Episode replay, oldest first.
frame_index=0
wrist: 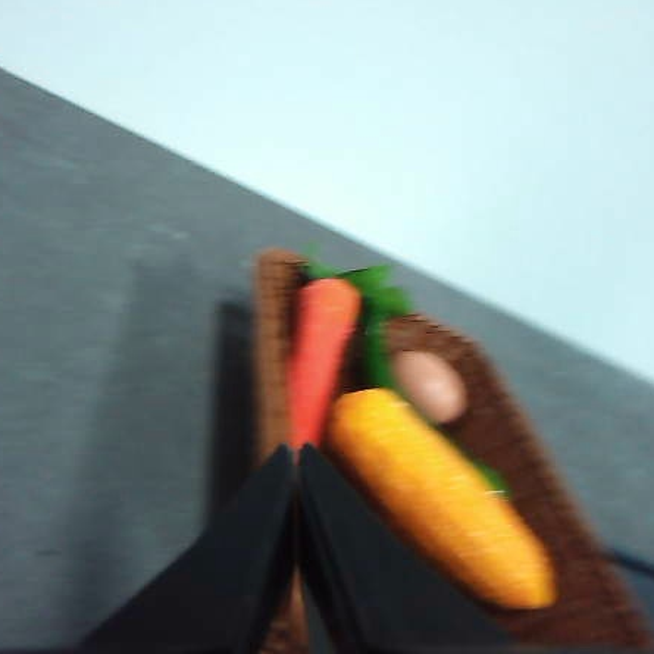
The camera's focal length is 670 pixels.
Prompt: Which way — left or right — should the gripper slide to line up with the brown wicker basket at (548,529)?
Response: Right.

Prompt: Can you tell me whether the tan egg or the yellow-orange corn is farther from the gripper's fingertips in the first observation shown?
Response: The tan egg.

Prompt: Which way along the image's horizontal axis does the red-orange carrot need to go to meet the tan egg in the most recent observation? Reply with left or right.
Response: Right.

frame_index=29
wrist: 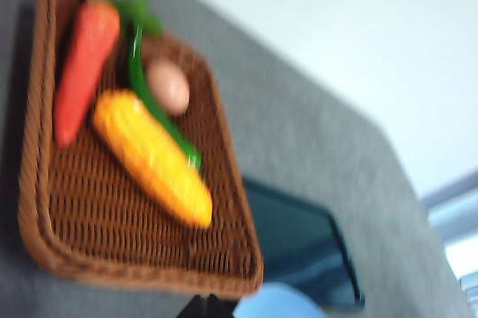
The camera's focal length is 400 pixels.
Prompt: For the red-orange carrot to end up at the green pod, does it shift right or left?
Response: Right.

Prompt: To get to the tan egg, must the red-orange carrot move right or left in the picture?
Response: Right.

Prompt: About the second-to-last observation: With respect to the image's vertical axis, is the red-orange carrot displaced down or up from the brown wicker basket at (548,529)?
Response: Up.

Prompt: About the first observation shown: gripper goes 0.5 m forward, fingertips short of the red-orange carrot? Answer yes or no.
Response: No.

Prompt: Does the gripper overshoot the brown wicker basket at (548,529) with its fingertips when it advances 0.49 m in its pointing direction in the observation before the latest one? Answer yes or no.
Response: Yes.

